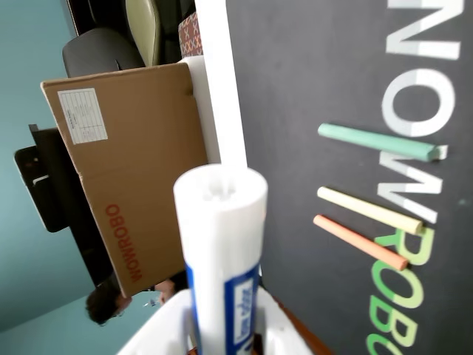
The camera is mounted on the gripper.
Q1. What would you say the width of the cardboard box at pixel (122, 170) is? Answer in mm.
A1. The cardboard box at pixel (122, 170): about 216 mm.

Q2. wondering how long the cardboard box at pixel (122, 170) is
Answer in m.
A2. 0.33 m, roughly.

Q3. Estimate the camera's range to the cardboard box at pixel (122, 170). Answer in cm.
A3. Maybe 42 cm.

